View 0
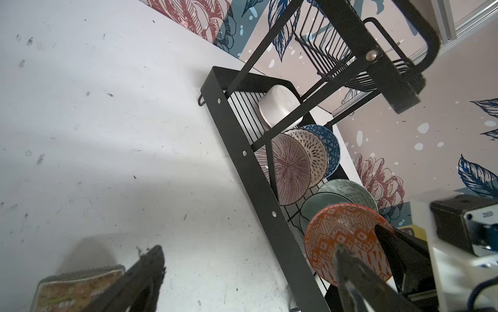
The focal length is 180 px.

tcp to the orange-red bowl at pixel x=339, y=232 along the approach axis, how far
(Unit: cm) Roughly 12.5cm
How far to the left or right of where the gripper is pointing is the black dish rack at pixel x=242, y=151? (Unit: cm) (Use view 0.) Left: 0.6cm
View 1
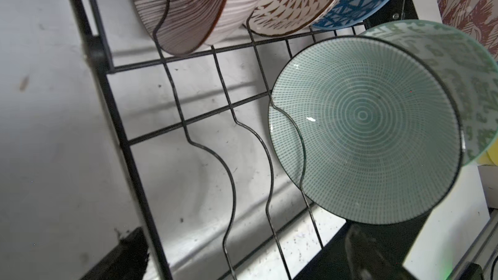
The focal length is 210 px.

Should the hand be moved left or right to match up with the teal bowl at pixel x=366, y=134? Right
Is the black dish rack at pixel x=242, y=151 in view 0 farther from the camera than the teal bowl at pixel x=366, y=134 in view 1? Yes
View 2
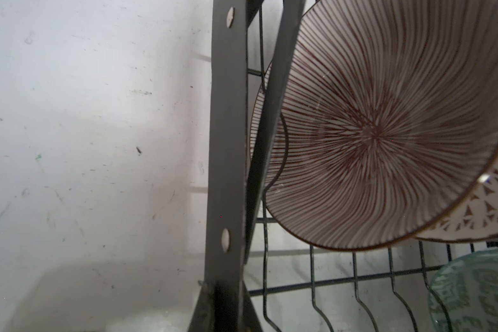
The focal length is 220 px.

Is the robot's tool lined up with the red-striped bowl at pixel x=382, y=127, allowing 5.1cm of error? No
